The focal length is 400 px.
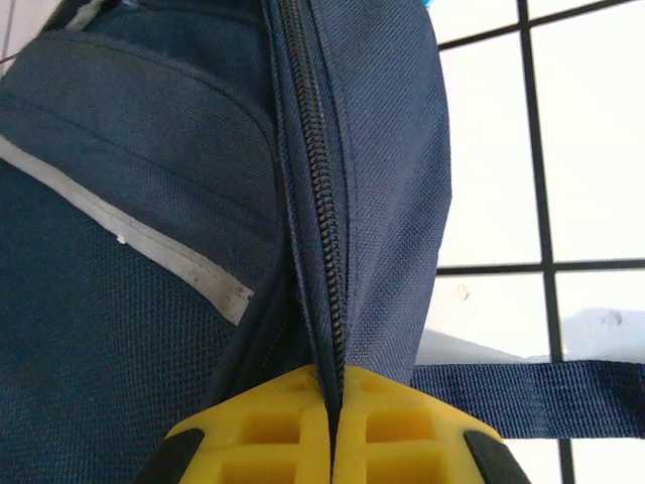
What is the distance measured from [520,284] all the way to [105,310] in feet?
0.474

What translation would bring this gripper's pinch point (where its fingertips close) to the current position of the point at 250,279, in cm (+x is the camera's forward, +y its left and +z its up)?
(1.2, 2.0, 2.5)

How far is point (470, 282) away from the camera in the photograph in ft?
0.507

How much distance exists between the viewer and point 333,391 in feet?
0.249

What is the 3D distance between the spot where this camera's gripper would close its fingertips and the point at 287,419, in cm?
2.4

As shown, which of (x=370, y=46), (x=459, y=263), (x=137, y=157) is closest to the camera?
(x=370, y=46)

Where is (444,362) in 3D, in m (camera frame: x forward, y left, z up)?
(0.154, -0.048, -0.046)

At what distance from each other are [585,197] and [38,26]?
41.5 centimetres

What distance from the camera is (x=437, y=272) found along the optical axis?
0.526ft

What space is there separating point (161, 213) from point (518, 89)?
143mm

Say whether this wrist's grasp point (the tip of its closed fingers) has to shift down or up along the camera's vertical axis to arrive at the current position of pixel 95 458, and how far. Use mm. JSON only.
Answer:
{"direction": "down", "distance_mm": 29}

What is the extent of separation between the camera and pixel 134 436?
112 millimetres

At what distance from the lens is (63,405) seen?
12.7cm

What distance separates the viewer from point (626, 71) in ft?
0.472

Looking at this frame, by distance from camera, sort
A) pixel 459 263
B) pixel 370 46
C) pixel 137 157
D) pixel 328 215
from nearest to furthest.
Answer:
1. pixel 328 215
2. pixel 370 46
3. pixel 137 157
4. pixel 459 263

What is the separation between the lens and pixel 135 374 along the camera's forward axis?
116 millimetres

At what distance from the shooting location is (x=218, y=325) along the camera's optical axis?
10.8 centimetres

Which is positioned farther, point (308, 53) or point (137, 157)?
point (137, 157)

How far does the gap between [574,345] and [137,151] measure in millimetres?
163

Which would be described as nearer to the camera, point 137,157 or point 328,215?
point 328,215

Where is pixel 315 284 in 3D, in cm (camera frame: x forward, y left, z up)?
(7.9, 0.1, -0.8)

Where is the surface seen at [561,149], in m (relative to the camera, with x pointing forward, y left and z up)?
(0.148, -0.091, 0.035)

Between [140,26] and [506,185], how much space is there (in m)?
0.159

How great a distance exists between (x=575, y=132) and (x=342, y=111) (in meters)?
0.104

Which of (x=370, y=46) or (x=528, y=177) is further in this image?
(x=528, y=177)

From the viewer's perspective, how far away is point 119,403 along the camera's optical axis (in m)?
0.117

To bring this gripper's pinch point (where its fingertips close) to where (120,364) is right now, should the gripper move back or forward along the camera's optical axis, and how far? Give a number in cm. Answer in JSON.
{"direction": "forward", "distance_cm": 2.6}
